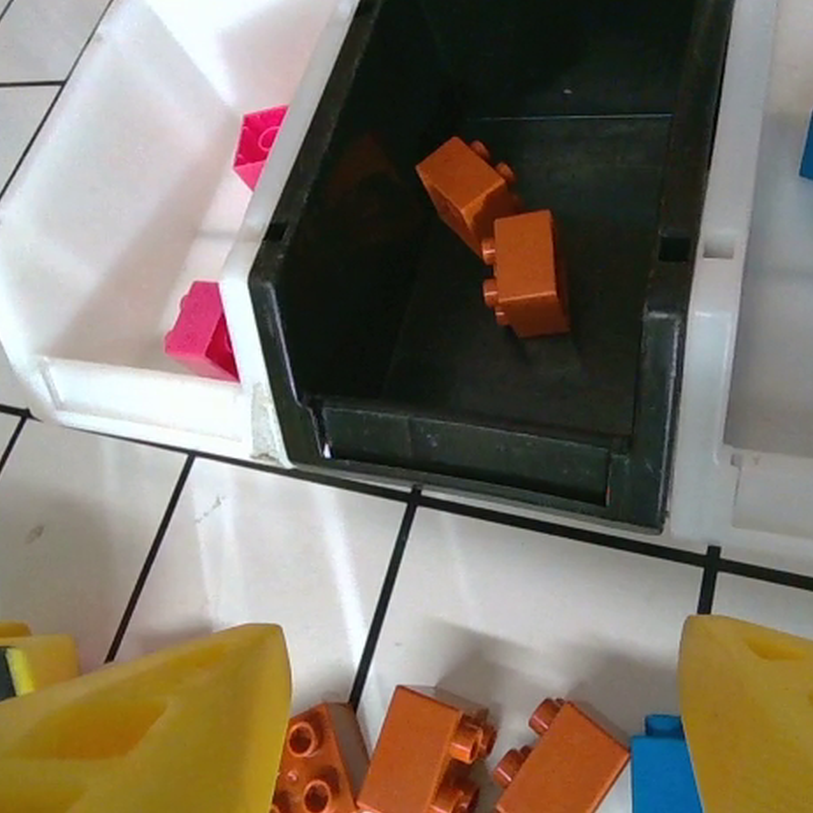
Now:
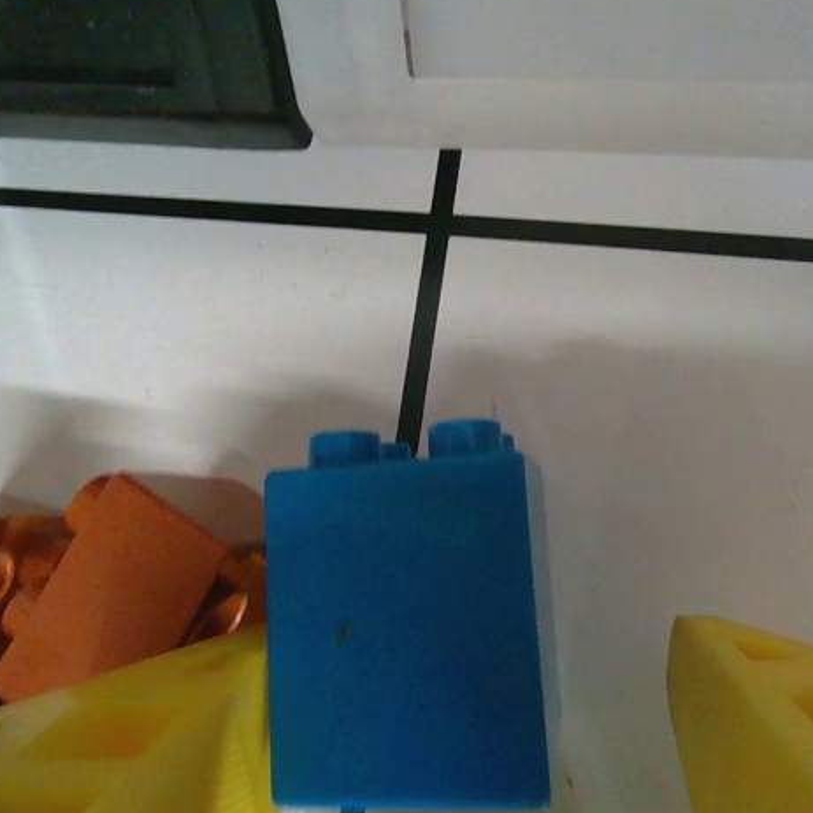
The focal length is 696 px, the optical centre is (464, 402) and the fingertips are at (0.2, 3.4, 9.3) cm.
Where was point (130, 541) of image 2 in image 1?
[578, 742]
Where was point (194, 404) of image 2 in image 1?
[559, 650]
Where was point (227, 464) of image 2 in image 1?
[579, 689]
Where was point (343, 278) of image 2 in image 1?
[652, 587]
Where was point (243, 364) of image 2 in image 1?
[590, 630]
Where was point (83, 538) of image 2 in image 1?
[549, 734]
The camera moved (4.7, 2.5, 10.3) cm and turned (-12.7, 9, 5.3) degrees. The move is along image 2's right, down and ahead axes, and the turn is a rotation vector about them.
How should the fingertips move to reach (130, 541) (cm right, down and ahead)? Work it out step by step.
In image 1: (578, 742)
Lens distortion: small
Without the rotation = (578, 742) rotated by (12.7, -9, -5.3) degrees = (484, 558)
Parallax in x = 484 − 130 = 354 px
Pixels from centre = 484 − 464 = 20 px
Depth = (focal length × move right − pixels from centre × move ahead) / parallax = (696 × 4.7 − 20 × 10.3) / 354 = (3271.2 − 206) / 354 = 3065.2 / 354 = 8.7 cm
Right of the camera = (x − centre x) × depth / focal length = (130 − 464) × 8.7 / 696 = -4.2 cm
Down from the camera = (y − centre y) × depth / focal length = (541 − 402) × 8.7 / 696 = 1.7 cm
From the fingertips = (right, down, depth) − fingertips = (-4.2, 1.7, 8.7) − (0.2, 3.4, 9.3) = (-4.4, -1.7, -0.6) cm
Would the fingertips close on that exact spot? no
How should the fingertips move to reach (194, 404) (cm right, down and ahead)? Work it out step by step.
In image 1: (559, 650)
Lens distortion: small
Without the rotation = (559, 650) rotated by (12.7, -9, -5.3) degrees = (461, 480)
Parallax in x = 461 − 194 = 267 px
Pixels from centre = 461 − 464 = -3 px
Depth = (focal length × move right − pixels from centre × move ahead) / parallax = (696 × 4.7 − (-3) × 10.3) / 267 = (3271.2 − (-30.9)) / 267 = 3302.1 / 267 = 12.4 cm
Right of the camera = (x − centre x) × depth / focal length = (194 − 464) × 12.4 / 696 = -4.8 cm
Down from the camera = (y − centre y) × depth / focal length = (404 − 402) × 12.4 / 696 = 0.0 cm
From the fingertips = (right, down, depth) − fingertips = (-4.8, 0.0, 12.4) − (0.2, 3.4, 9.3) = (-5.0, -3.4, 3.1) cm
Would the fingertips close on that exact spot? no
